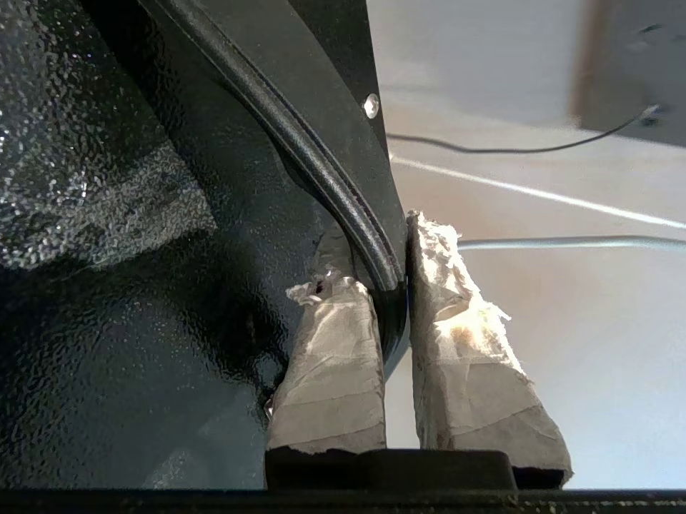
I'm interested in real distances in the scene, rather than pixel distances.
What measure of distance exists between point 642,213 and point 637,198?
4.6 centimetres

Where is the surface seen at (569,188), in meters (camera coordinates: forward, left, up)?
(0.480, -0.238, 0.071)

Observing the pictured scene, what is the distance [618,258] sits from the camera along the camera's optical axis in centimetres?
49.6

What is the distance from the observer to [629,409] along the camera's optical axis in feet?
1.575

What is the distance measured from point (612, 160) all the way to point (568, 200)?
14.4cm

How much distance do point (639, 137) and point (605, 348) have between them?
0.872 feet

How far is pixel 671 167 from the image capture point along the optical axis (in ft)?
1.177

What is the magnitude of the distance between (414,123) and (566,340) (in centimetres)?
30.6

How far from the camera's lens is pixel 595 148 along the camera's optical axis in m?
0.366

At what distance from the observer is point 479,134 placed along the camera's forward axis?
407 mm

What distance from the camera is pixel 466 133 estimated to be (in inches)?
16.39

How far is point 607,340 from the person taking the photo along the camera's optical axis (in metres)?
0.500

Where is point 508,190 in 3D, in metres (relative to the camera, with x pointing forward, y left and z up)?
(0.560, -0.202, 0.080)

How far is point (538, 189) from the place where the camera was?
0.514 m

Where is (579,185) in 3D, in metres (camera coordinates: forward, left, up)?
(0.462, -0.240, 0.072)

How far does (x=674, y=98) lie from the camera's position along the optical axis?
0.886 feet
